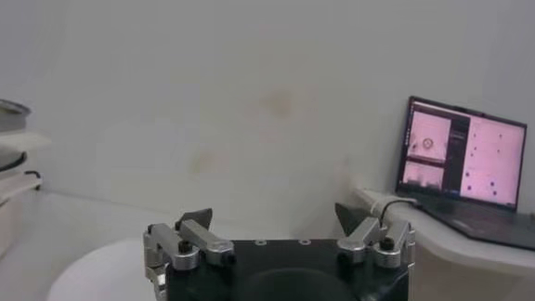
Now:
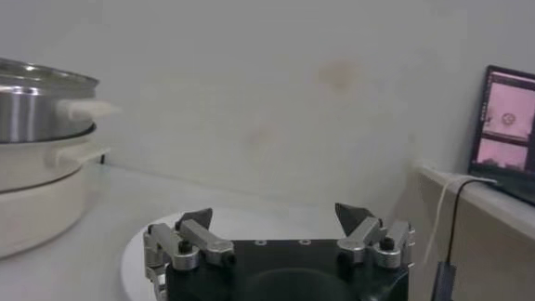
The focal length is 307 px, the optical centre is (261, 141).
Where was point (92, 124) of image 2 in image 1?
[22, 155]
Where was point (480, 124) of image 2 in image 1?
[405, 148]
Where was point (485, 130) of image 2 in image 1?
[409, 153]
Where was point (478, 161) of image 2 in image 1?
[404, 181]
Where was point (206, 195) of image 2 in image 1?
[149, 221]
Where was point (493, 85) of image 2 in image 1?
[415, 113]
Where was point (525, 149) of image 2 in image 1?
[441, 169]
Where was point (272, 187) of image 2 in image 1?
[217, 210]
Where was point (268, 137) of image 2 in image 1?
[213, 162]
